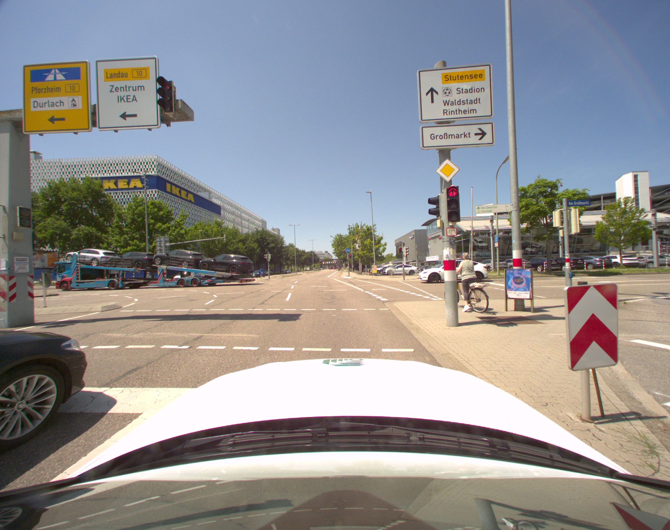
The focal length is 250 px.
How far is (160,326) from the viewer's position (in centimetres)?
639

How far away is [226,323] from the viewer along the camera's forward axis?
6.64 metres

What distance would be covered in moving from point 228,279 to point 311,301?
554 inches

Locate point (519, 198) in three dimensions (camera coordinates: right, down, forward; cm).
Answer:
(1590, -567, 2220)

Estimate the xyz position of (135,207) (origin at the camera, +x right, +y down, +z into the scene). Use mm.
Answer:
(-36256, -9728, 44394)

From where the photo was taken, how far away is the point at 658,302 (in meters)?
7.95

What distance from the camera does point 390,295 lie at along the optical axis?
11939 millimetres

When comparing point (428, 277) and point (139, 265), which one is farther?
point (139, 265)

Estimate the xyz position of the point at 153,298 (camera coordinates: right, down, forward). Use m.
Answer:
(-10.27, 1.89, 13.81)

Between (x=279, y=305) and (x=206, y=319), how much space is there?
2725 millimetres

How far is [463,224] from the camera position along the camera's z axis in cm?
4445

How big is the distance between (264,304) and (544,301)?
10143 millimetres

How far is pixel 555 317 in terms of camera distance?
6.53 meters

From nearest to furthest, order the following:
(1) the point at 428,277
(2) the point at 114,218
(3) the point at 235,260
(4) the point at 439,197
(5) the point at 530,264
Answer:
(4) the point at 439,197
(1) the point at 428,277
(3) the point at 235,260
(5) the point at 530,264
(2) the point at 114,218

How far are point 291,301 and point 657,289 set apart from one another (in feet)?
52.0

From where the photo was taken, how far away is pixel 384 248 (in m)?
32.1

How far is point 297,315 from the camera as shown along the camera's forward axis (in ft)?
25.2

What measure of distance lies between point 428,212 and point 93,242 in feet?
187

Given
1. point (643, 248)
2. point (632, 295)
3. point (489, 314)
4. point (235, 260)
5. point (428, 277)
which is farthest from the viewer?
point (643, 248)

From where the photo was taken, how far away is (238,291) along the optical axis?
16027 mm

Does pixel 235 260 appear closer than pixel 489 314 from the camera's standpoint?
No

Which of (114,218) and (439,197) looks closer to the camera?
(439,197)

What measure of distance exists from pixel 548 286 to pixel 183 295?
20465 mm
